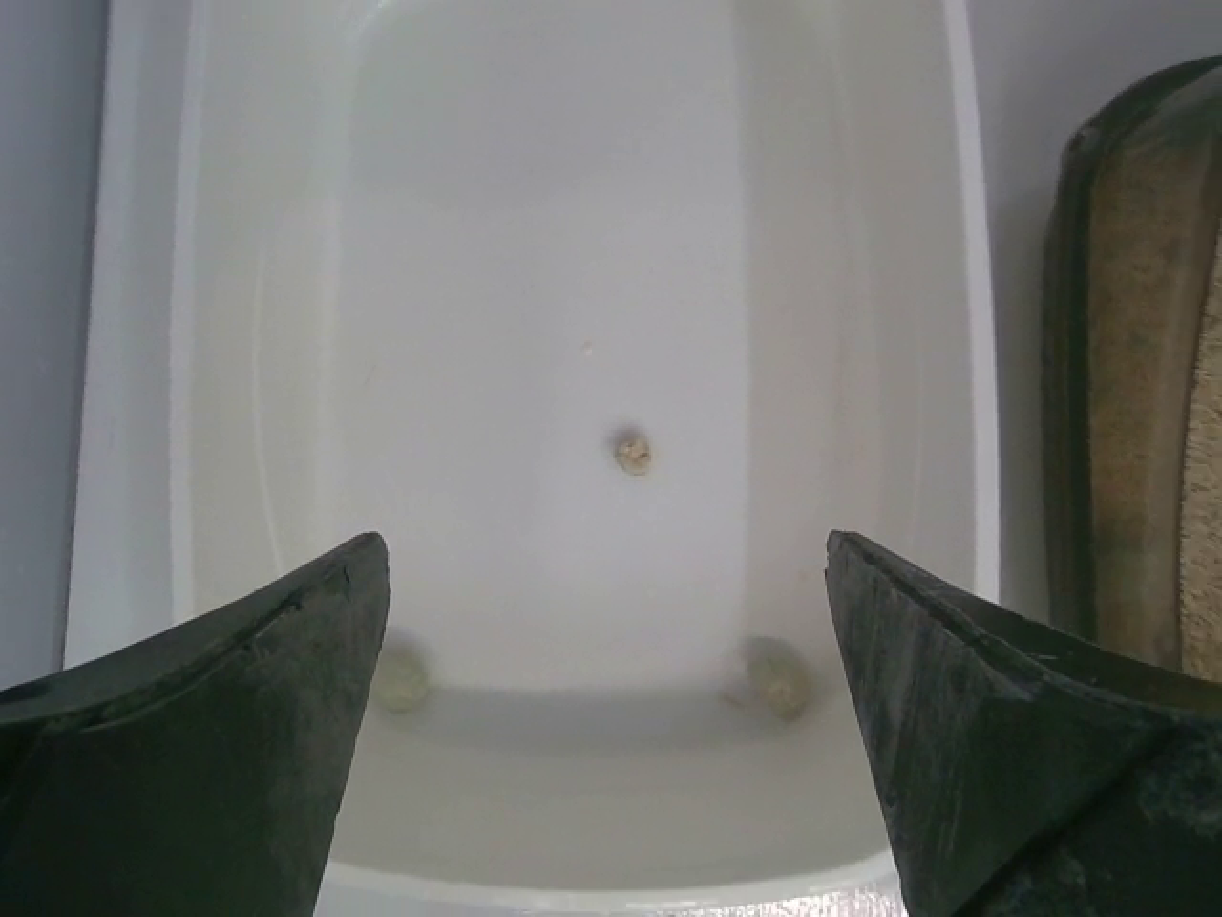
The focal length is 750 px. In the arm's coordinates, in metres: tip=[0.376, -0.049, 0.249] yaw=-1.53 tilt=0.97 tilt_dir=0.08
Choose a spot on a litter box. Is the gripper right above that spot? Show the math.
Litter box: pixel (1127, 383)
Spot straight below the gripper: (643, 538)
Gap right in the image ≈ 0.192 m
Gap up in the image ≈ 0.059 m
Image right, in the arm's axes = (cos(yaw), sin(yaw)) = (cos(-1.53), sin(-1.53)) = (0.041, -0.999)
Image up, in the arm's axes = (-sin(yaw), cos(yaw)) = (0.999, 0.041)
Move = gap right * image right + gap up * image up = 0.192 * (0.041, -0.999) + 0.059 * (0.999, 0.041) = (0.067, -0.189) m
Goal = tip + move = (0.376, -0.049) + (0.067, -0.189) = (0.443, -0.238) m
Distance to move = sqrt(0.067^2 + (-0.189)^2) = 0.201 m
Lined up (within 0.02 m)? 0.201 >= 0.02, so no
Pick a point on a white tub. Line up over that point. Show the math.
White tub: pixel (974, 383)
Spot straight below the gripper: (643, 538)
Gap right in the image ≈ 0.130 m
Gap up in the image ≈ 0.059 m
Image right, in the arm's axes = (cos(yaw), sin(yaw)) = (cos(-1.53), sin(-1.53)) = (0.041, -0.999)
Image up, in the arm's axes = (-sin(yaw), cos(yaw)) = (0.999, 0.041)
Move = gap right * image right + gap up * image up = 0.130 * (0.041, -0.999) + 0.059 * (0.999, 0.041) = (0.064, -0.127) m
Goal = tip + move = (0.376, -0.049) + (0.064, -0.127) = (0.440, -0.176) m
Distance to move = sqrt(0.064^2 + (-0.127)^2) = 0.142 m
Lined up before moving (within 0.02 m)? 0.142 >= 0.02, so no
